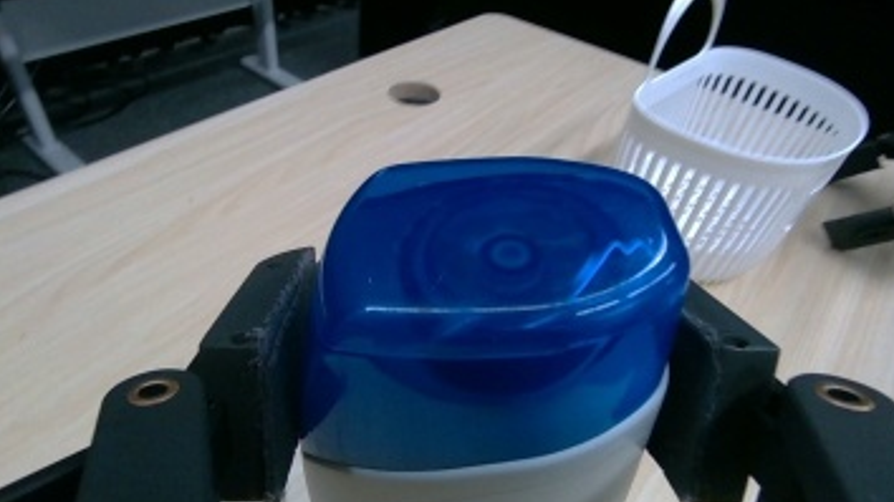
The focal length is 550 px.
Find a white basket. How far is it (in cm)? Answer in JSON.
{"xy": [743, 129], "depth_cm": 41.8}
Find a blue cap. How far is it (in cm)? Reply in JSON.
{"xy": [546, 364], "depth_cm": 6.7}
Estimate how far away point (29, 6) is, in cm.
137.7
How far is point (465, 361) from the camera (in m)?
0.067
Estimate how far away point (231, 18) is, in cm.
225.5
